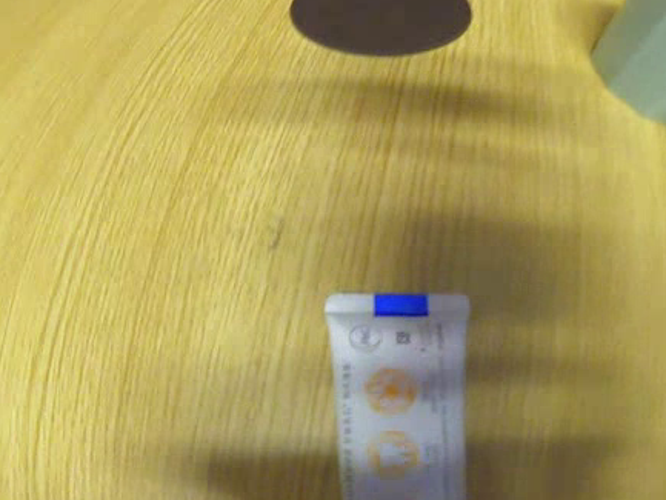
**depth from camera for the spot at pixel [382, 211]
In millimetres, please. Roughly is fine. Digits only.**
192

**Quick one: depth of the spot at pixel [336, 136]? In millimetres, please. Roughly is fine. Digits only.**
207

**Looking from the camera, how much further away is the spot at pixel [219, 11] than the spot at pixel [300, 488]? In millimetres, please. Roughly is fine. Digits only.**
99

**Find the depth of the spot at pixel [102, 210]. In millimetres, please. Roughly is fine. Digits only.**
199

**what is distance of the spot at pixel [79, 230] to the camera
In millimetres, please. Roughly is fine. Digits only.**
196

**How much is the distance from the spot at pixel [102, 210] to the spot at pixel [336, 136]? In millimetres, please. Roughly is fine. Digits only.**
106

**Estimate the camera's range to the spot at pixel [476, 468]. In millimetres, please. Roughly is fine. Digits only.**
149

